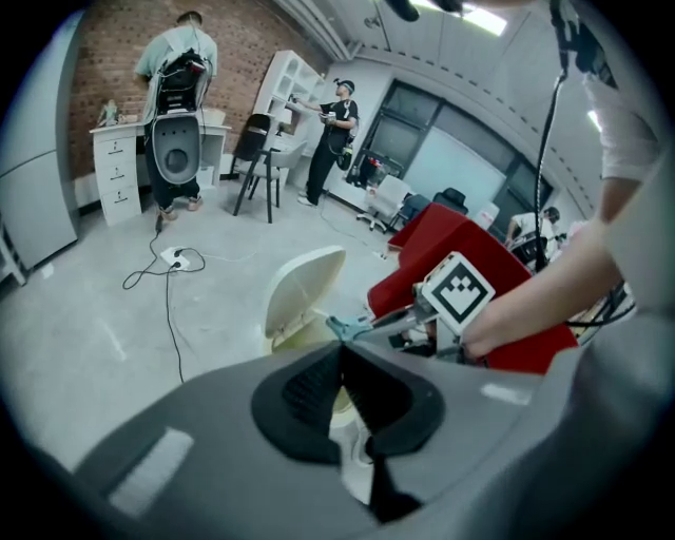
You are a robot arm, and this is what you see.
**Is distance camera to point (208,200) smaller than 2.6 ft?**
nope

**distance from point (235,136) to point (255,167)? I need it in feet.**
That's roughly 4.0 ft.

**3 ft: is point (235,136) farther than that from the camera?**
yep

